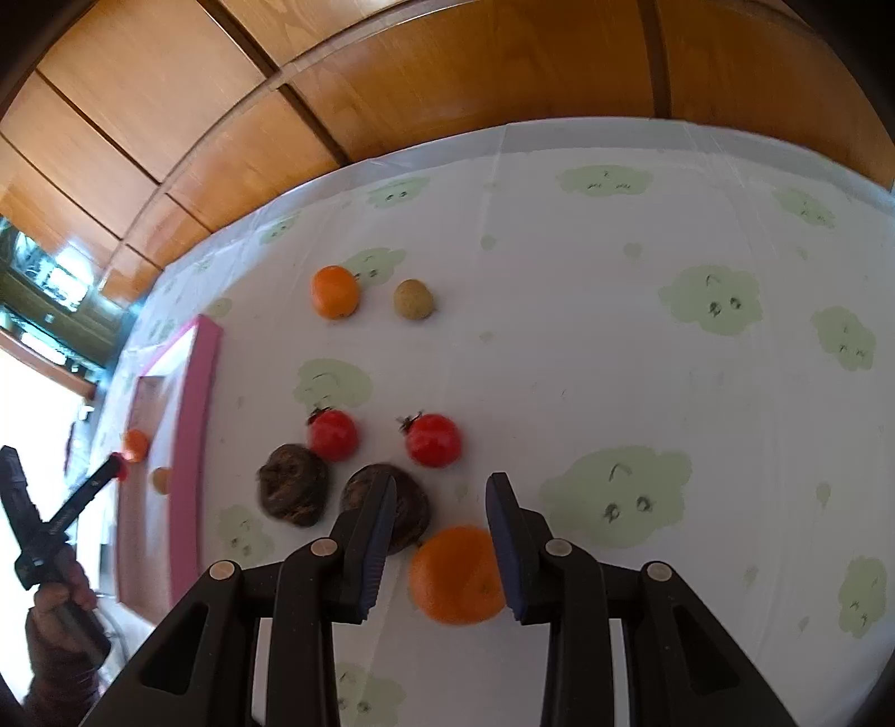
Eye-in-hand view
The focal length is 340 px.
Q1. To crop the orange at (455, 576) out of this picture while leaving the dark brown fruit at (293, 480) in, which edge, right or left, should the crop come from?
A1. right

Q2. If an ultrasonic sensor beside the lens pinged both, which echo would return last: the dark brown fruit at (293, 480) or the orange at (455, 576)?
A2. the dark brown fruit

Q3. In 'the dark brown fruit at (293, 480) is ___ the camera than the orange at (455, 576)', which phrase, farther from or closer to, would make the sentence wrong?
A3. closer to

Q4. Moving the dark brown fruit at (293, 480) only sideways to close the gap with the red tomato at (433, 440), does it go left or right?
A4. right

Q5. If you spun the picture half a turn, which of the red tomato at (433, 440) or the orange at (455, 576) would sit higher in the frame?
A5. the orange

